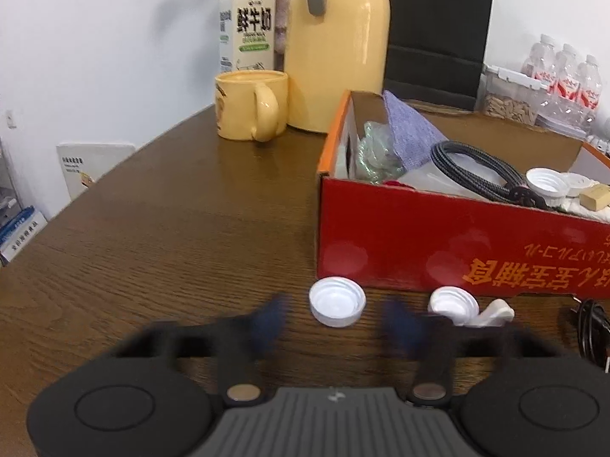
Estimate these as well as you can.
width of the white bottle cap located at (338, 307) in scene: 3.1 centimeters
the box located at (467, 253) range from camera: 16.4 centimeters
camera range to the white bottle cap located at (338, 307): 16.6 centimeters
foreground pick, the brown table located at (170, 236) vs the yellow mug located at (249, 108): the brown table
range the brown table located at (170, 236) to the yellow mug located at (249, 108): 19.7 centimeters
